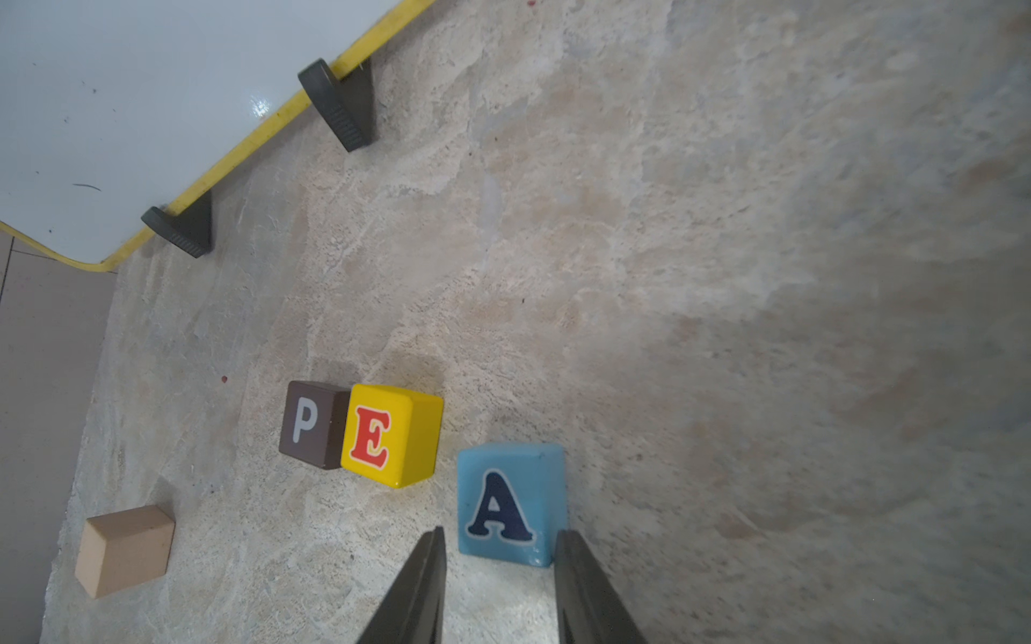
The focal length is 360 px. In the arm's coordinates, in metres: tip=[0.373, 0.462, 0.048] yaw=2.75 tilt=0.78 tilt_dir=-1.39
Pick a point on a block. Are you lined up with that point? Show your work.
Block: pixel (510, 501)
Spot straight below the gripper: (503, 546)
Offset right in the image ≈ 0.002 m
Offset up in the image ≈ 0.012 m
Image right, in the arm's axes = (cos(yaw), sin(yaw)) = (cos(2.75), sin(2.75)) = (-0.924, 0.382)
Image up, in the arm's axes = (-sin(yaw), cos(yaw)) = (-0.382, -0.924)
Move = offset right · image right + offset up · image up = 0.002 · (-0.924, 0.382) + 0.012 · (-0.382, -0.924) = (-0.006, -0.010) m
New position = tip + move = (0.373, 0.462) + (-0.006, -0.010) = (0.367, 0.452) m
Distance to move = √((-0.006)² + (-0.010)²) = 0.012 m
Lined up (within 0.02 m)? 0.012 < 0.02, so yes
